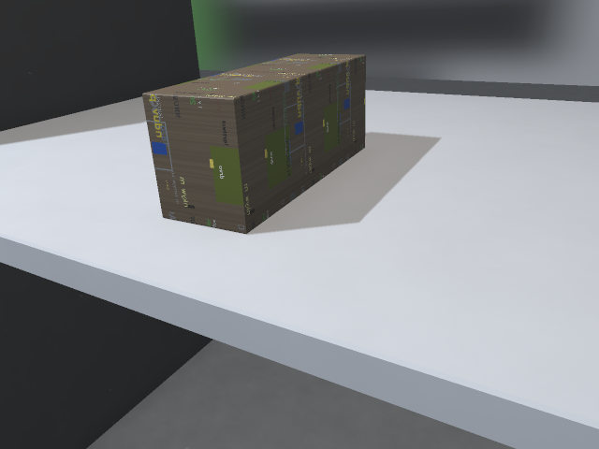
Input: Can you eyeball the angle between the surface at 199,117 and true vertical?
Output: 0°.
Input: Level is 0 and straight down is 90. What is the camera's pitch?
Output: 24°.
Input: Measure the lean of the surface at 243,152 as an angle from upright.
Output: 0°.
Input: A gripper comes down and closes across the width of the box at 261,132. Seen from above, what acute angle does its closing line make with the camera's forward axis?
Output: 62°.
